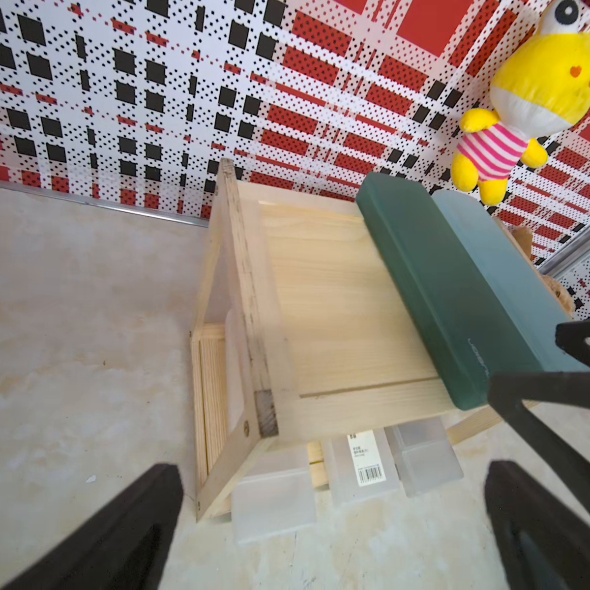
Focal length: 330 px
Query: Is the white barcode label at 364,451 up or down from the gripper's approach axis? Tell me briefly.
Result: The gripper should go down.
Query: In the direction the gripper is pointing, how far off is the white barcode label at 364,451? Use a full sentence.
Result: To be level with the white barcode label at 364,451, the gripper must still advance 179 mm.
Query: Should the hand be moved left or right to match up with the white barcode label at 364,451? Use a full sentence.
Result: Relative to my fingers, the white barcode label at 364,451 is on my right.
